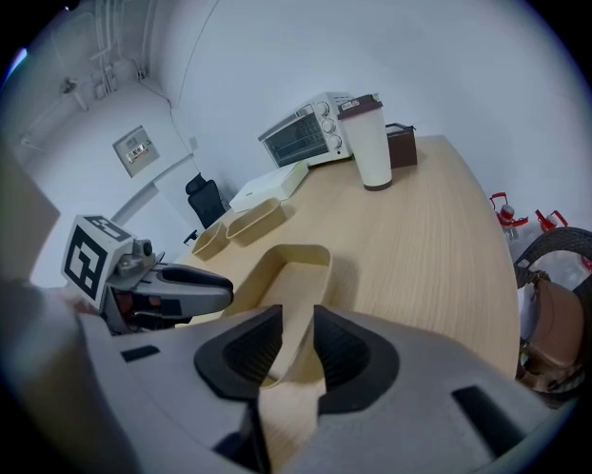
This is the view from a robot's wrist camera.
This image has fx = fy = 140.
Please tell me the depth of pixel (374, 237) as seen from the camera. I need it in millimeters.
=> ~203 mm
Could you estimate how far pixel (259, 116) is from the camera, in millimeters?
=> ~801 mm
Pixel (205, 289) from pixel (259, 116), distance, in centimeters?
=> ~112.4 cm
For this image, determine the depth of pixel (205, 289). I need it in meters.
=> ~0.132 m
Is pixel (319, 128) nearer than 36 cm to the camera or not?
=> no
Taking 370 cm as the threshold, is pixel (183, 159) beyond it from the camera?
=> no
